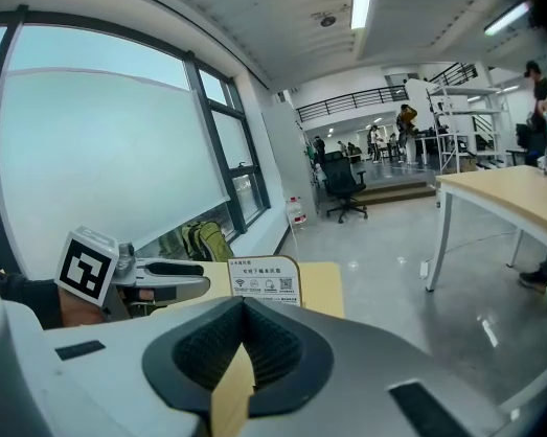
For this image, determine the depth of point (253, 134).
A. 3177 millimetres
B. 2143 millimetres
B.
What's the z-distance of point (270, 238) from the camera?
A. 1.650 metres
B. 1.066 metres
A.
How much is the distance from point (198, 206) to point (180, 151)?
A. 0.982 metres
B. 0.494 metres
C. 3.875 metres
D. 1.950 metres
B.
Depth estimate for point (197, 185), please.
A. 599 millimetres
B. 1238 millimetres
B.
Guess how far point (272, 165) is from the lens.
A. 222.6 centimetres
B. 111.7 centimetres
A.
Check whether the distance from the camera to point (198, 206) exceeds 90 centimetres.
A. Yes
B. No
A.
